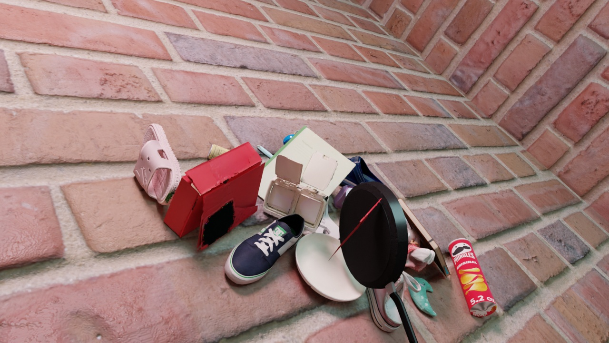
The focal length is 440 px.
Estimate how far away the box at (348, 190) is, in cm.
120.9
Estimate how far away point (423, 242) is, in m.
1.146
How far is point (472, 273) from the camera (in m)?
1.175
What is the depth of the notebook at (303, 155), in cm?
113.0
